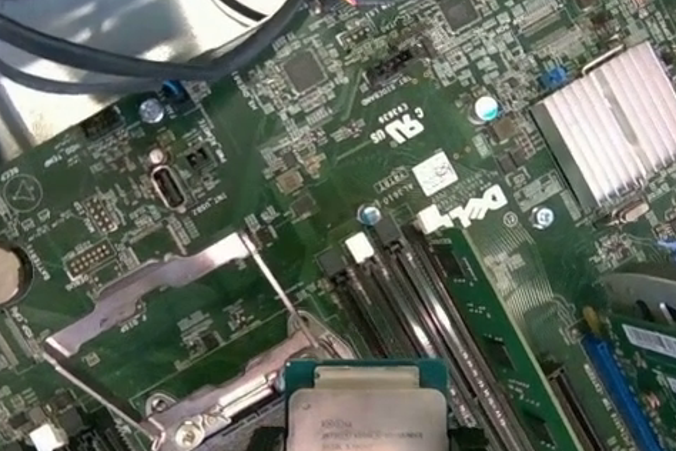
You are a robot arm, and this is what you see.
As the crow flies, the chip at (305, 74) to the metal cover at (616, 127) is 11 cm.
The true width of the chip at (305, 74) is 1 cm.
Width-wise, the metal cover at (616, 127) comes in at 5 cm.
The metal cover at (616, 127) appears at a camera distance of 19 cm.
